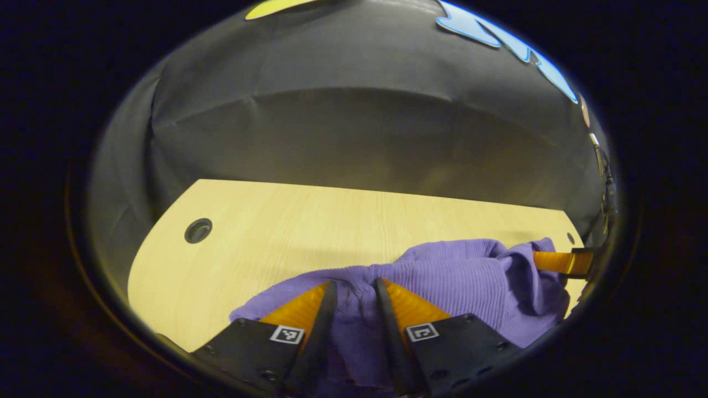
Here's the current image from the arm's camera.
- Is it point (x=401, y=326) or point (x=436, y=297) that's closer to the camera?
- point (x=401, y=326)
- Is it point (x=323, y=273) or point (x=463, y=132) that's closer to the camera?
- point (x=323, y=273)
- Is it point (x=474, y=112) or point (x=434, y=320) that's closer to the camera?
- point (x=434, y=320)
- Camera-to-point (x=224, y=287) range, in inches? No need to be exact.
- 6 inches
- Distance between point (x=474, y=112) and point (x=323, y=273) please
Answer in inches. No need to be exact.
- 12 inches
- How distant is point (x=224, y=287) from point (x=436, y=297), in inches? No need to be exact.
- 9 inches
